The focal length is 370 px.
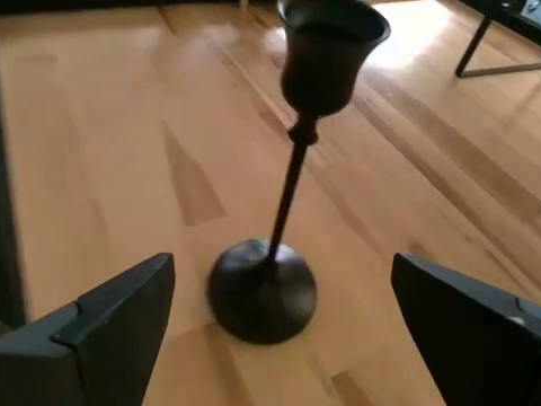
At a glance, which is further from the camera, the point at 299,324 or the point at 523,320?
the point at 299,324

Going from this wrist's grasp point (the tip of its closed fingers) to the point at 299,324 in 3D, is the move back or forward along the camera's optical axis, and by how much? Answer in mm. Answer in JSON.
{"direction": "forward", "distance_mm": 101}

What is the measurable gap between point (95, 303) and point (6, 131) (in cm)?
29.1

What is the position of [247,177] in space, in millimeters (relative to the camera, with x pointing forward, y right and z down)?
(294, -19, -20)

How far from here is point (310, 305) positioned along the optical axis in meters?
0.218

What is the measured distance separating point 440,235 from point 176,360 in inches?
8.33

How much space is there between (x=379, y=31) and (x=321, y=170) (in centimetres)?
21.0

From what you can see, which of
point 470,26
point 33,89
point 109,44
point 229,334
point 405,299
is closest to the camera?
point 405,299

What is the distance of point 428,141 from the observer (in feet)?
1.202

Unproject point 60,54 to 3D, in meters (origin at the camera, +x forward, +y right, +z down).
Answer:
(0.366, -0.217, -0.153)

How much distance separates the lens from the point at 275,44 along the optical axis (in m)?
0.449

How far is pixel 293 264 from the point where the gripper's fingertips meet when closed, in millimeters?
117

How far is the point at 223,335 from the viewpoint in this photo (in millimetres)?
208

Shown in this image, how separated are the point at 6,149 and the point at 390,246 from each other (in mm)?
302

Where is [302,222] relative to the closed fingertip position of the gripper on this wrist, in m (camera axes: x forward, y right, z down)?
(0.162, 0.017, -0.004)

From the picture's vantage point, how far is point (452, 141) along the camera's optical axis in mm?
372

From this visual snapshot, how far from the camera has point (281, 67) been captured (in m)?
0.416

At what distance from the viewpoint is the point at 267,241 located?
0.245 metres

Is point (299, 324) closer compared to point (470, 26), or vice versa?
point (299, 324)

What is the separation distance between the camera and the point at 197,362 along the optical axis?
0.196m

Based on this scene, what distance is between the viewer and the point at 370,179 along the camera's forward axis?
1.033 feet

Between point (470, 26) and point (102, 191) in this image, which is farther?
point (470, 26)

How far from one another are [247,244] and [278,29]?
13.81 inches

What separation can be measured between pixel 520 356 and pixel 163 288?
0.078 meters

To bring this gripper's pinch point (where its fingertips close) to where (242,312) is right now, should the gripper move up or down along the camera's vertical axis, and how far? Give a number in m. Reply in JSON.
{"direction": "down", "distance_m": 0.043}

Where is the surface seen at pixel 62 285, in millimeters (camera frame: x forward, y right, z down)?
(211, -124, 49)

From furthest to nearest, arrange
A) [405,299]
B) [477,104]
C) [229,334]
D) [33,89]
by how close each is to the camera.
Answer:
[477,104]
[33,89]
[229,334]
[405,299]
